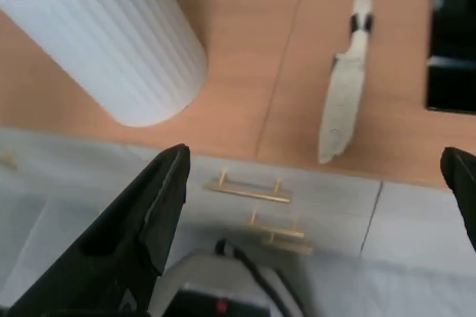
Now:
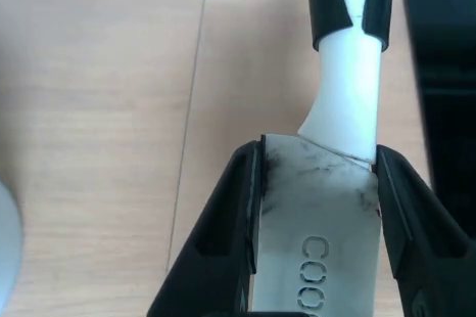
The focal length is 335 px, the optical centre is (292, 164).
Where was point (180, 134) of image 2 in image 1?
[288, 19]
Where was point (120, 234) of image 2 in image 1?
[252, 64]
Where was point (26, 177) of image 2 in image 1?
[206, 35]
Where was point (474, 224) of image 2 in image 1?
[457, 76]
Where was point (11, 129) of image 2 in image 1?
[199, 12]
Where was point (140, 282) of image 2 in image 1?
[260, 86]
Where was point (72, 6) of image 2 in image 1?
out of view
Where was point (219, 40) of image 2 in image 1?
out of view
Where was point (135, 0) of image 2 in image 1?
out of view
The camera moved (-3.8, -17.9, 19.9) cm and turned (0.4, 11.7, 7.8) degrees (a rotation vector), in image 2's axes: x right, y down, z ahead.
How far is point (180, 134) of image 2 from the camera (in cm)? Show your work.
Same point in image 1: (288, 19)
Lens distortion: small
Corrected for the turn = (288, 19) rotated by (-0.4, -11.7, -7.8) degrees = (198, 24)
Disparity in y = 24 − 134 = -110 px
Pixels from centre = 24 − 164 = -140 px
Depth = (focal length × move down − pixels from centre × move ahead) ÷ disparity = (335 × (-17.9) − (-140) × 19.9) ÷ (-110) = (-5996.5 − (-2786)) ÷ (-110) = -3210.5 ÷ (-110) = 29.2 cm
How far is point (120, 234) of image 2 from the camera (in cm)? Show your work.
Same point in image 1: (252, 64)
Lens distortion: small
Corrected for the turn = (252, 64) rotated by (-0.4, -11.7, -7.8) degrees = (166, 73)
Disparity in y = 73 − 234 = -161 px
Pixels from centre = 73 − 164 = -91 px
Depth = (focal length × move down − pixels from centre × move ahead) ÷ disparity = (335 × (-17.9) − (-91) × 19.9) ÷ (-161) = (-5996.5 − (-1810.9)) ÷ (-161) = -4185.6 ÷ (-161) = 26.0 cm
